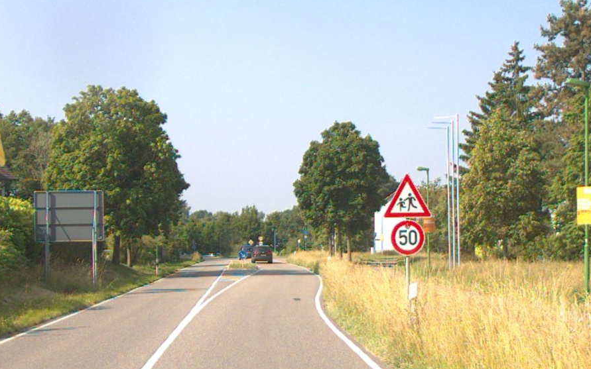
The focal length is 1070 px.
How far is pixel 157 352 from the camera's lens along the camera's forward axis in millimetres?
15382

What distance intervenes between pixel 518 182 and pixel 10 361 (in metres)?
47.3

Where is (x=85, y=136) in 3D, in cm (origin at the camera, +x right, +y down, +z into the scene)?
(-1306, -285, 6678)

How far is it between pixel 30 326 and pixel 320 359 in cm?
971

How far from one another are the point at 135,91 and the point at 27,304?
37692 mm

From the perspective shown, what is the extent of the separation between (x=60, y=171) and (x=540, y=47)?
30.4 meters

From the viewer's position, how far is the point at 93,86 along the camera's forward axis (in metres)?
63.1

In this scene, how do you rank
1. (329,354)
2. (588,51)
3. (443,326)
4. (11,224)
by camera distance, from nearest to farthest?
1. (443,326)
2. (329,354)
3. (11,224)
4. (588,51)

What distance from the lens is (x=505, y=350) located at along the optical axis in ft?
32.7

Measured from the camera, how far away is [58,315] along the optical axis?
25983 millimetres

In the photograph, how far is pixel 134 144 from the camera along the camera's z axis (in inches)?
2527

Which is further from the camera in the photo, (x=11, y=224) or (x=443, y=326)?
(x=11, y=224)

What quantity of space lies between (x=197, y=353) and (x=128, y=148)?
51.5m

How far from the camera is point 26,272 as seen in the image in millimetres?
36510

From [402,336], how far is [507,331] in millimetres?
3621

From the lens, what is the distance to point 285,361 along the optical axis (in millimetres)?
14414

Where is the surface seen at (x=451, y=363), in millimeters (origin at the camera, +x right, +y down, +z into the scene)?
(1659, 1815, 11369)

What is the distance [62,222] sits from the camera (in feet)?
128

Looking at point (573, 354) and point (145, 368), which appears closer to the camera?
point (573, 354)

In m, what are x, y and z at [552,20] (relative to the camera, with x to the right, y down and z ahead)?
(15.92, -9.66, 67.54)

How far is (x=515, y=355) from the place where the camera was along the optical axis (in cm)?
982

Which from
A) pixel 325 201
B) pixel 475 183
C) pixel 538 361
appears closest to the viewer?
pixel 538 361

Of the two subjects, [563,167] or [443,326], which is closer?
[443,326]
